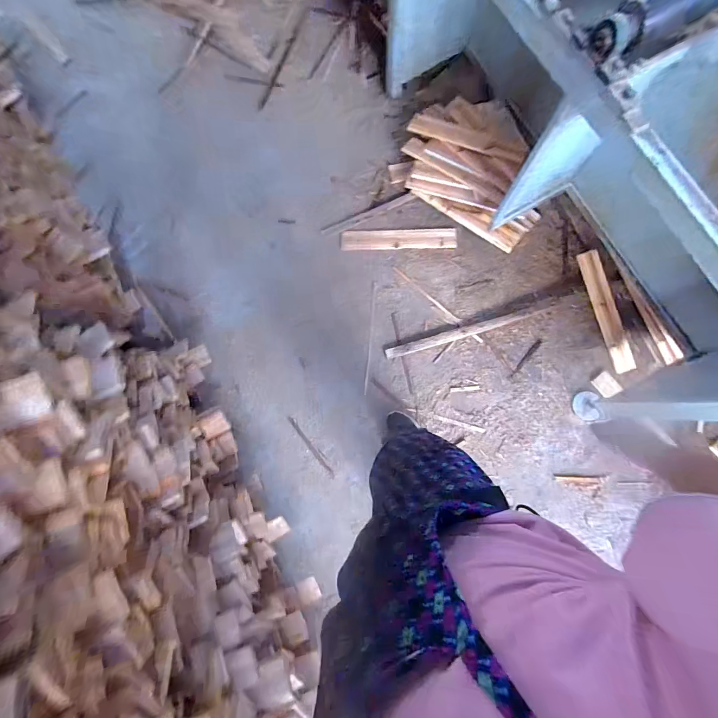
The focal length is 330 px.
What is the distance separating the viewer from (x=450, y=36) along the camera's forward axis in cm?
132.7

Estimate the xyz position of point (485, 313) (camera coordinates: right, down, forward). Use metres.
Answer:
(0.521, -0.188, 1.372)

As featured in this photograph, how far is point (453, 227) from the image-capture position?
141.3 cm

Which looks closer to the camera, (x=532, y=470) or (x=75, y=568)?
(x=75, y=568)

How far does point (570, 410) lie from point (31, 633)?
5.011ft

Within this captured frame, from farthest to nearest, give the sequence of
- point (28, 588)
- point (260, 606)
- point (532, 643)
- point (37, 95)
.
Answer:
point (37, 95), point (260, 606), point (28, 588), point (532, 643)

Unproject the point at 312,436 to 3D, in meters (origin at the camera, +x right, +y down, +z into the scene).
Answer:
(-0.191, 0.319, 1.377)

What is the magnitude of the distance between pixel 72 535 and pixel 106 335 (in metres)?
0.516

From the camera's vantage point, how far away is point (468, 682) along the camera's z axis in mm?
176

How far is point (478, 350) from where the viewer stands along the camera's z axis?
1.366 m

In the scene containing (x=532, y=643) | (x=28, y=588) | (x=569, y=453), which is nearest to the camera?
(x=532, y=643)

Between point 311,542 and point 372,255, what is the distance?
3.942ft

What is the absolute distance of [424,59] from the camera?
137.7 centimetres

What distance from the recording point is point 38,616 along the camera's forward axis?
441 mm

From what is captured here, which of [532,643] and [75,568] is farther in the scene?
[75,568]

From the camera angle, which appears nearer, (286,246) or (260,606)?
(260,606)

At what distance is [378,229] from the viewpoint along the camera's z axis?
1444 millimetres

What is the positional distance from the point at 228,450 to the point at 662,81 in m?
1.618

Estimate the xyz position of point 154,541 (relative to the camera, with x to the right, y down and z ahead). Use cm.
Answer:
(-42.4, 37.8, 69.2)

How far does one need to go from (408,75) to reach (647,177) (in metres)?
1.145

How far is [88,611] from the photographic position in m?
0.486

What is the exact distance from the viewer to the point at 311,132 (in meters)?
1.372

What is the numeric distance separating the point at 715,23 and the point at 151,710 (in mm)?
1682
